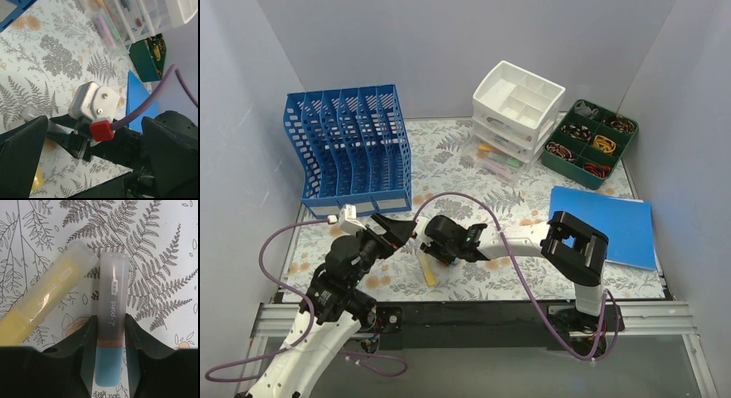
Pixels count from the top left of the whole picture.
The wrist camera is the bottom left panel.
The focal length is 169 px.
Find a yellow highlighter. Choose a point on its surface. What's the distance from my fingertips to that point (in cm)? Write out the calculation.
Where the fingertips would meet: pixel (111, 318), depth ≈ 14.9 cm
Yellow highlighter: pixel (44, 302), depth ≈ 13.1 cm
Ahead = object depth - fingertip depth = 13.1 - 14.9 = -1.8 cm
Right of the fingertips ≈ -5.2 cm
Down from the fingertips ≈ -1.5 cm
Straight-line distance = √(ahead² + right² + down²) = √((-1.8)² + (-5.2)² + (-1.5)²) = 5.7 cm
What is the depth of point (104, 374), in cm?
14.3
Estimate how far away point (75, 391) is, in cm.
6.7
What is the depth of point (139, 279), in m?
0.150
